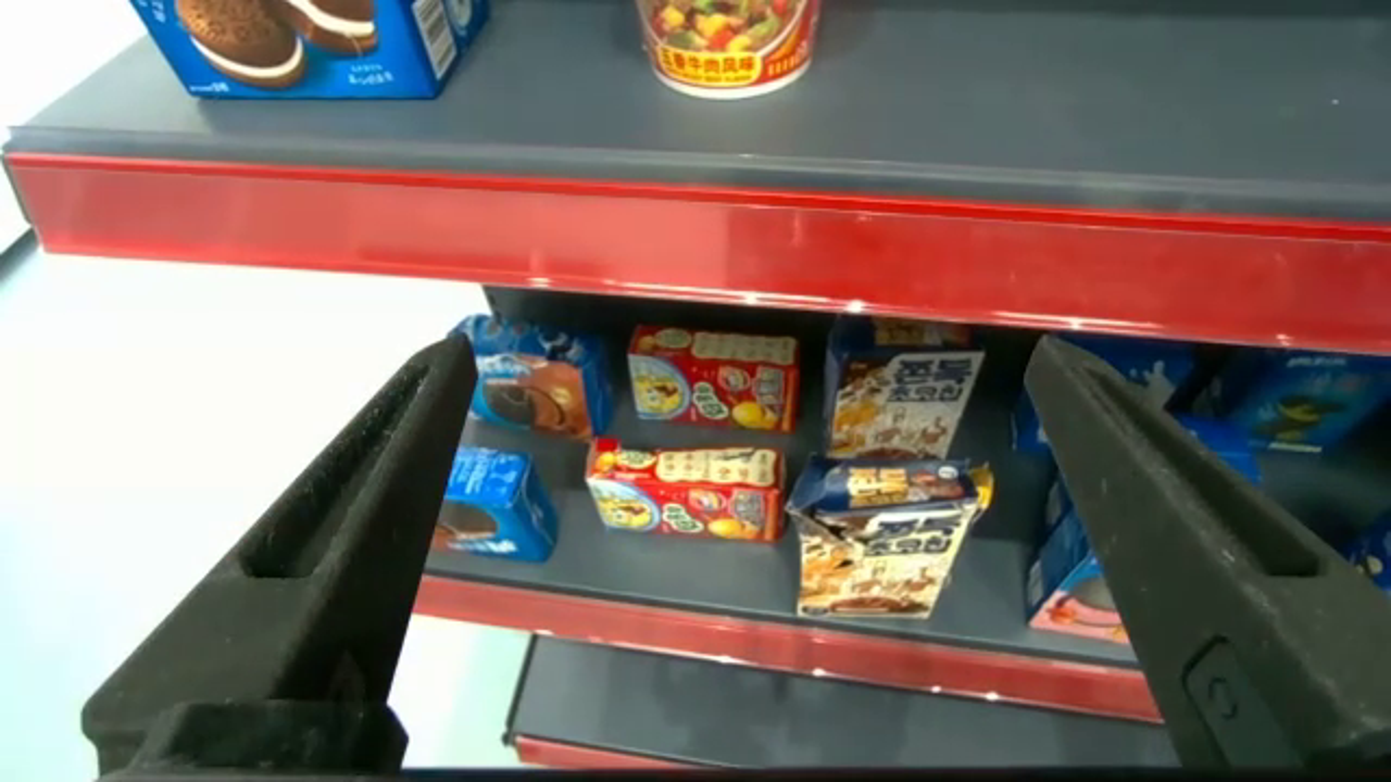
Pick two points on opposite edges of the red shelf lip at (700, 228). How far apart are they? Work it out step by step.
True size ≈ 3.9 cm
Opposite edges: (695, 299), (703, 186)
Size in the image = √((703 - 695)² + (299 - 186)²) = 113 px
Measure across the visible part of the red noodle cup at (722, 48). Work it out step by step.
True size ≈ 6.0 cm
Opposite edges: (646, 48), (811, 48)
Size in the image = 811 - 646 = 165 px
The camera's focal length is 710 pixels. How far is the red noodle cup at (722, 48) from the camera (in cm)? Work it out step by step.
Depth = focal length × true size / size in the image = 710 × 6.0 / 165 = 25.8 cm
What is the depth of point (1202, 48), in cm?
26.5
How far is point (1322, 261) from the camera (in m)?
0.209
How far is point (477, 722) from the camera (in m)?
0.926
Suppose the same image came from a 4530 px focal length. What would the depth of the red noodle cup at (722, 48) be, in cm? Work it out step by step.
Depth = focal length × true size / size in the image = 4530 × 6.0 / 165 = 164.7 cm
